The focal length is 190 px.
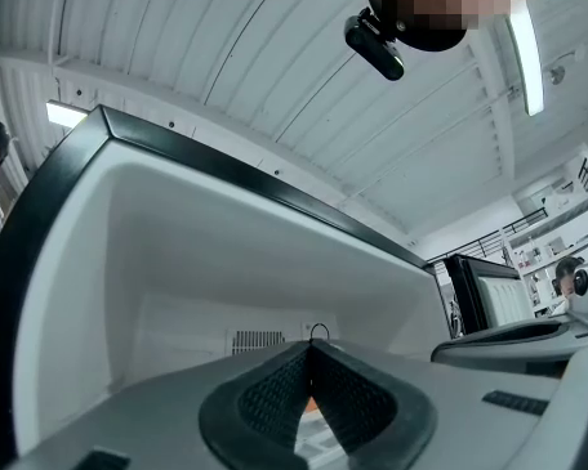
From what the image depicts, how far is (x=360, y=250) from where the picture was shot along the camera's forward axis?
150mm

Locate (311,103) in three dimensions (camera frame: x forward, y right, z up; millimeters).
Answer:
(1483, 133, 1114)

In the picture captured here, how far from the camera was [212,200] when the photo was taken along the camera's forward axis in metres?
0.095

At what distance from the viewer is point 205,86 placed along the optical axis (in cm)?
130.1

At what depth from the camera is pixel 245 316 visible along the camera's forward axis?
260 mm

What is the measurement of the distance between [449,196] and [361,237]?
3324 millimetres

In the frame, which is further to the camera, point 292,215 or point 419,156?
point 419,156

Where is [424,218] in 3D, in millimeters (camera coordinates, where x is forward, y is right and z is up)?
(2960, 2254, 318)

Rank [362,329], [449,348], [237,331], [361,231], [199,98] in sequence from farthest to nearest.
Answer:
[199,98] > [362,329] > [237,331] > [361,231] > [449,348]

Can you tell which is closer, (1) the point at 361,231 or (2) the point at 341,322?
(1) the point at 361,231

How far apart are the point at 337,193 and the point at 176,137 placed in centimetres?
227.8

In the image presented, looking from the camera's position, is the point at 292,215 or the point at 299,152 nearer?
the point at 292,215

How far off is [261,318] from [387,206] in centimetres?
287.4

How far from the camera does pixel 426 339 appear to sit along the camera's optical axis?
229mm

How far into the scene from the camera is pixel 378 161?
2010 mm

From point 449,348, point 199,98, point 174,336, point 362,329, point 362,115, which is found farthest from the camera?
point 362,115

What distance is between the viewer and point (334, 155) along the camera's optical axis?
1955 millimetres

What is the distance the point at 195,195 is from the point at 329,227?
85 mm

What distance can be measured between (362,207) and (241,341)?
2.521 m

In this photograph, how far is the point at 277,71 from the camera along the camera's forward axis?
1.251 meters

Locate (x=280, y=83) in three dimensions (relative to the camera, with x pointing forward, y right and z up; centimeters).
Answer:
(133.0, -12.0, 119.6)

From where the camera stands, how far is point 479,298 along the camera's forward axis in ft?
0.660

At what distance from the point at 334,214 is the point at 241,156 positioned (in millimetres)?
2055
